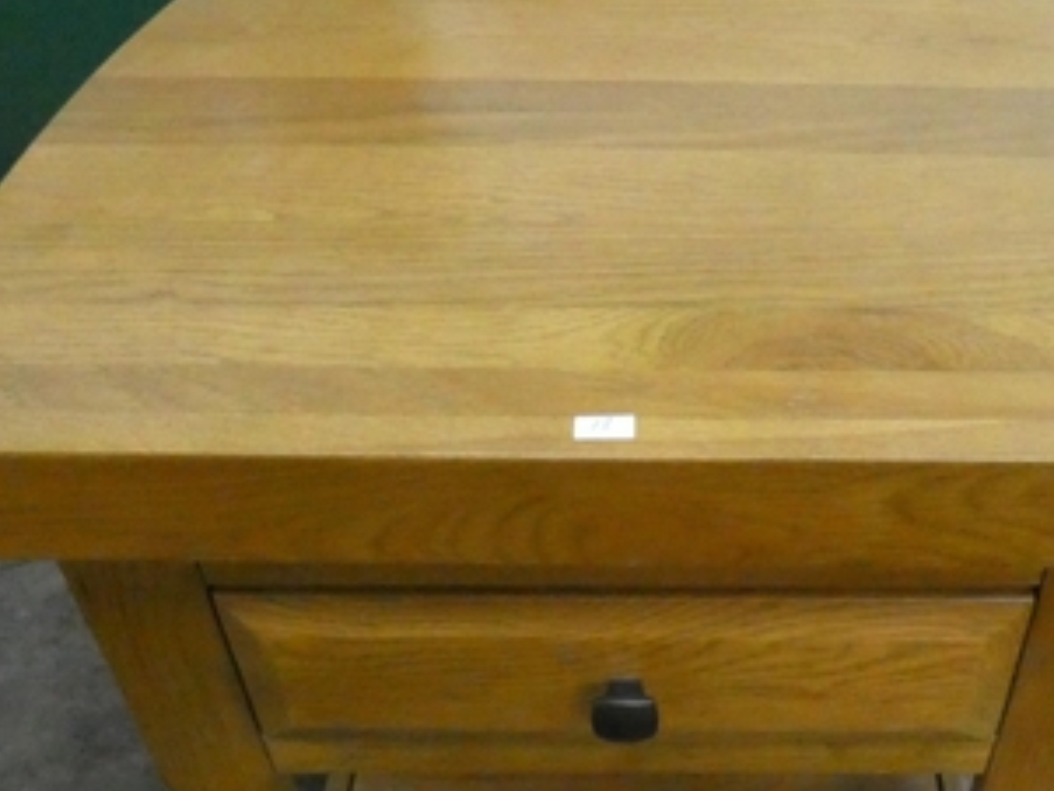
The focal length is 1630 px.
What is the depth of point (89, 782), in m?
1.32
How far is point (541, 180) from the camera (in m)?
0.86
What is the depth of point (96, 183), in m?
0.84
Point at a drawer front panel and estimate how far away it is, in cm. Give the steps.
Location: (653, 642)
Edge pixels: (246, 677), (1010, 677)
Apparent size = 1010 − 246 = 764 px
Actual size ≈ 37.7 cm
Distance = focal length × actual size ÷ apparent size = 1630 × 37.7 ÷ 764 = 80.4 cm
